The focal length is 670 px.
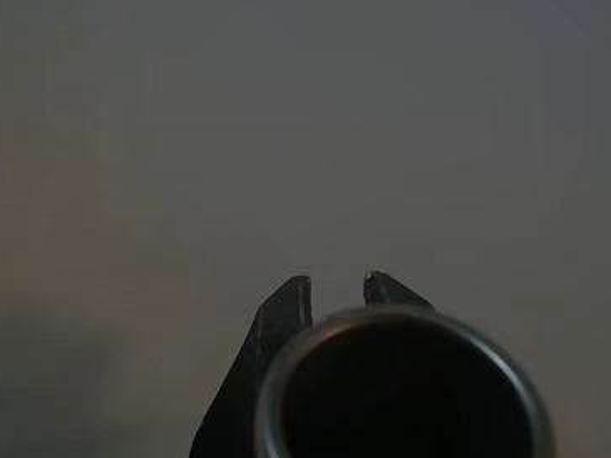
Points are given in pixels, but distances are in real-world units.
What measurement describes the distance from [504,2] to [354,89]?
2.82 inches

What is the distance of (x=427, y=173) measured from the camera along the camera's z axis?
31.0 cm

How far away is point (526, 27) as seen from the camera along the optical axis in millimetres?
282

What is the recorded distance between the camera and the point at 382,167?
311mm

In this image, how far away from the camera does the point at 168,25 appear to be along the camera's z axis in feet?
0.954

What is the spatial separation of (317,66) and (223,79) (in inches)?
1.65

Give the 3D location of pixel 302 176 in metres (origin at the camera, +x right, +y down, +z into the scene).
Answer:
(-0.002, -0.024, 0.314)

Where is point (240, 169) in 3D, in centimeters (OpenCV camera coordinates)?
(-3.1, -2.8, 31.4)

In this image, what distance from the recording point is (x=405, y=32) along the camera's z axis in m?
0.285

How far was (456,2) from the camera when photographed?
0.919 feet

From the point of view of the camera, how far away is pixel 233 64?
295 mm

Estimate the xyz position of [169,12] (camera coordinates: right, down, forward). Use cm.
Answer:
(-5.9, -9.3, 28.9)

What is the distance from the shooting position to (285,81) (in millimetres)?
297

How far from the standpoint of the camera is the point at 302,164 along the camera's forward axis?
1.023 feet
